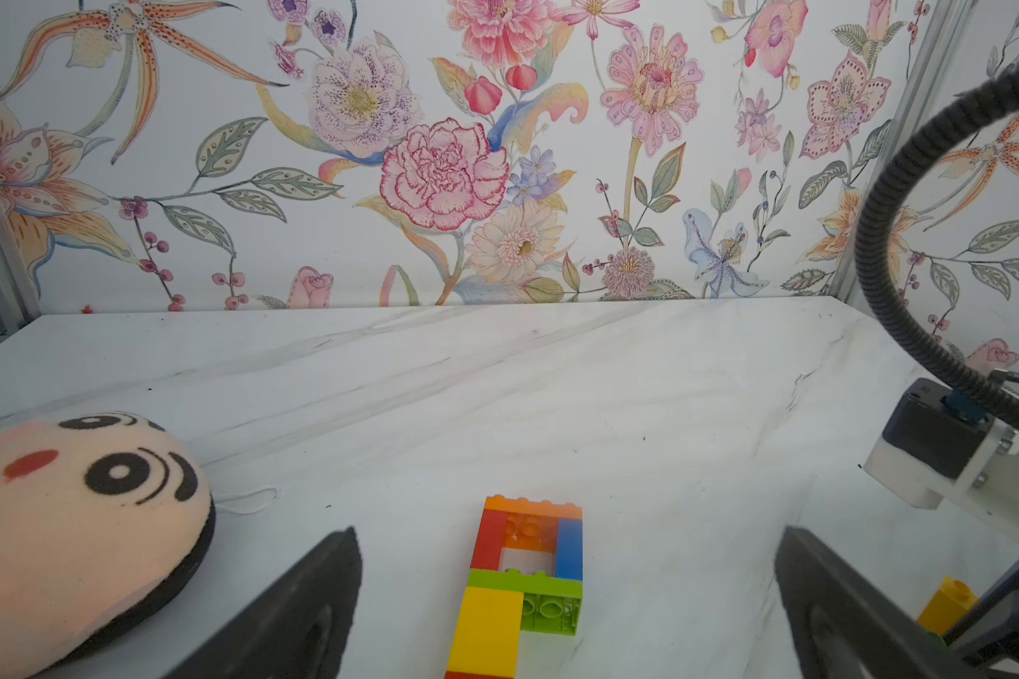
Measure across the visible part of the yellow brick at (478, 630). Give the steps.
Physical size ~ 3.1 cm
Endpoints: (456, 628), (519, 636)
Size in the image = sqrt((519 - 456)**2 + (636 - 628)**2) = 64 px
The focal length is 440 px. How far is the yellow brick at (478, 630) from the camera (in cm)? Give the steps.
Depth = focal length * physical size / size in the image = 440 * 3.1 / 64 = 21.3 cm
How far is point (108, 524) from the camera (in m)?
0.19
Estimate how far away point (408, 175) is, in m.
0.54
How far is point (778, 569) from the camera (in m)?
0.10
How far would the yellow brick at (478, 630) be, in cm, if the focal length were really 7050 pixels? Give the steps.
Depth = focal length * physical size / size in the image = 7050 * 3.1 / 64 = 341.5 cm
